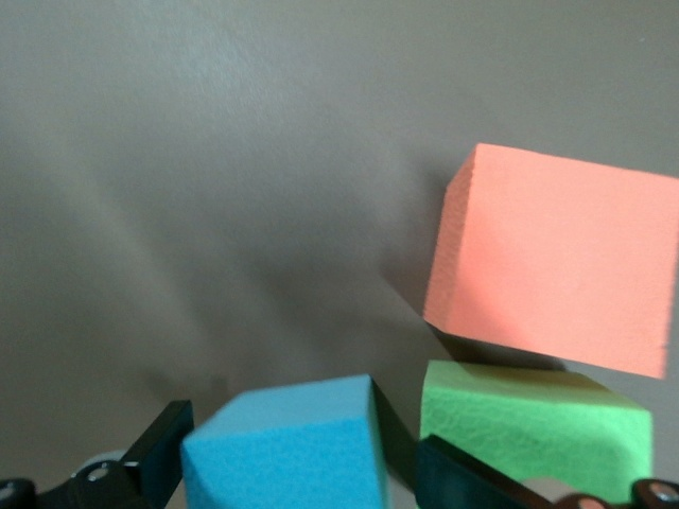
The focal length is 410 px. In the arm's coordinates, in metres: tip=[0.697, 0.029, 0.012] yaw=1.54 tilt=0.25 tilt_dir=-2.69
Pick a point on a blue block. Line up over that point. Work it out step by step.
Blue block: at (295, 445)
Spot straight below the gripper: (315, 405)
Error right in the image ~ 0.002 m
Error up in the image ~ 0.000 m
Image right, in the arm's axes = (cos(yaw), sin(yaw)) = (cos(1.54), sin(1.54)) = (0.031, 1.000)
Image up, in the arm's axes = (-sin(yaw), cos(yaw)) = (-1.000, 0.031)
Move = error right * image right + error up * image up = 0.002 * (0.031, 1.000) + 0.000 * (-1.000, 0.031) = (0.000, 0.002) m
Target = tip + move = (0.697, 0.029) + (0.000, 0.002) = (0.697, 0.031) m
Length of the move = sqrt(0.000**2 + 0.002**2) = 0.002 m
Lined up before the move (within 0.02 m)? 0.002 < 0.02, so yes
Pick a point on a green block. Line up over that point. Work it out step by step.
Green block: at (534, 423)
Spot straight below the gripper: (315, 405)
Error right in the image ~ 0.073 m
Error up in the image ~ 0.004 m
Image right, in the arm's axes = (cos(yaw), sin(yaw)) = (cos(1.54), sin(1.54)) = (0.031, 1.000)
Image up, in the arm's axes = (-sin(yaw), cos(yaw)) = (-1.000, 0.031)
Move = error right * image right + error up * image up = 0.073 * (0.031, 1.000) + 0.004 * (-1.000, 0.031) = (-0.002, 0.073) m
Target = tip + move = (0.697, 0.029) + (-0.002, 0.073) = (0.695, 0.102) m
Length of the move = sqrt((-0.002)**2 + 0.073**2) = 0.073 m
Lined up before the move (within 0.02 m)? 0.073 >= 0.02, so no
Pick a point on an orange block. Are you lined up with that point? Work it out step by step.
Orange block: at (555, 260)
Spot straight below the gripper: (315, 405)
Error right in the image ~ 0.077 m
Error up in the image ~ 0.052 m
Image right, in the arm's axes = (cos(yaw), sin(yaw)) = (cos(1.54), sin(1.54)) = (0.031, 1.000)
Image up, in the arm's axes = (-sin(yaw), cos(yaw)) = (-1.000, 0.031)
Move = error right * image right + error up * image up = 0.077 * (0.031, 1.000) + 0.052 * (-1.000, 0.031) = (-0.050, 0.079) m
Target = tip + move = (0.697, 0.029) + (-0.050, 0.079) = (0.647, 0.108) m
Length of the move = sqrt((-0.050)**2 + 0.079**2) = 0.093 m
Lined up (within 0.02 m)? 0.093 >= 0.02, so no
